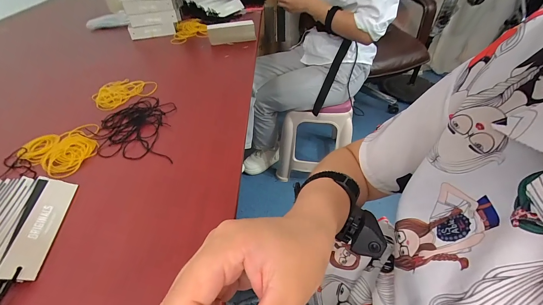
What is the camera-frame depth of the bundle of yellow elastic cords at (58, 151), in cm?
40.0
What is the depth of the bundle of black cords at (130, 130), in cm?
43.3
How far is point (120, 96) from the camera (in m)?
0.51
